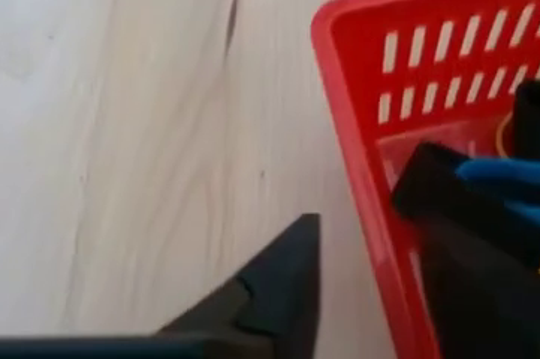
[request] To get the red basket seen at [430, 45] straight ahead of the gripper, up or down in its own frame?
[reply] Up.
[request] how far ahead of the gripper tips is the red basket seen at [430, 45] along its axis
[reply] 21 millimeters.
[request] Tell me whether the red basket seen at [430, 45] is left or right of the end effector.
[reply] Right.
